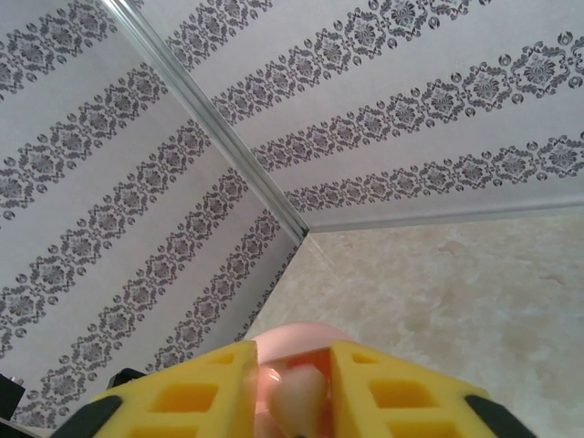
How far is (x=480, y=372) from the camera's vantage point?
420mm

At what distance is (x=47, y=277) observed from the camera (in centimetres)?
56.9

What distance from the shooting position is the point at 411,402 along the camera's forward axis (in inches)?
2.82

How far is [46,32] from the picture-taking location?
59.0cm

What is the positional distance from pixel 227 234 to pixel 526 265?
0.57 meters

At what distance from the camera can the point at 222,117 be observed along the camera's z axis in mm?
781

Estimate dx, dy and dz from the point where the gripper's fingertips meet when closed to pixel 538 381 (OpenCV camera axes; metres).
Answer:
(0.263, 0.135, 0.286)

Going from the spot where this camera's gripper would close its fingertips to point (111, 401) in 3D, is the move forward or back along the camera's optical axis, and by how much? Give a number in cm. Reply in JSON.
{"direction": "back", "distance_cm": 3.1}

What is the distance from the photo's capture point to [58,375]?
569mm

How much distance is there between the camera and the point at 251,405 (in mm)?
87

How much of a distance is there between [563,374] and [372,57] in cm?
45.8

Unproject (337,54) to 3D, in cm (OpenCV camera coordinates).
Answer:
(6.8, -25.7, 54.5)

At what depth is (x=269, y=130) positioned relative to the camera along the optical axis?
73.9 cm

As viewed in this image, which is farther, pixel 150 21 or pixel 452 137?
pixel 150 21

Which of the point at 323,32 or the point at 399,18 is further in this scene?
the point at 323,32

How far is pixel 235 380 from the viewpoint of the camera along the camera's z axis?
70 mm

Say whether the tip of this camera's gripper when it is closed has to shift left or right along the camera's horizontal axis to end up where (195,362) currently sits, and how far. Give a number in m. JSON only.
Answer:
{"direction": "left", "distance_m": 0.022}

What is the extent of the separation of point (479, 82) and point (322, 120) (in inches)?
10.46

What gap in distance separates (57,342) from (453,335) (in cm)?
60.2

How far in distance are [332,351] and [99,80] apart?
72.2 centimetres

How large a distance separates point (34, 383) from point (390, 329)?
1.811ft

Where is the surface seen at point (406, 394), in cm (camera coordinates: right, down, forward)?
(2.3, 3.5, 7.2)

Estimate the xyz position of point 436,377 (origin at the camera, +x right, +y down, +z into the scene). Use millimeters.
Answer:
(29, 31, 70)

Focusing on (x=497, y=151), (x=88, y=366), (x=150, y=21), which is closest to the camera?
(x=497, y=151)

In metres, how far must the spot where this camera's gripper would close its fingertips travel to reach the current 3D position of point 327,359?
0.009

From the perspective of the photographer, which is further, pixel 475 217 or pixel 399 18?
pixel 475 217

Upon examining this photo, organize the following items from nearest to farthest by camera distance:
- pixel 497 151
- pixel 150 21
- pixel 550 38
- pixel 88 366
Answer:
pixel 550 38 < pixel 497 151 < pixel 88 366 < pixel 150 21
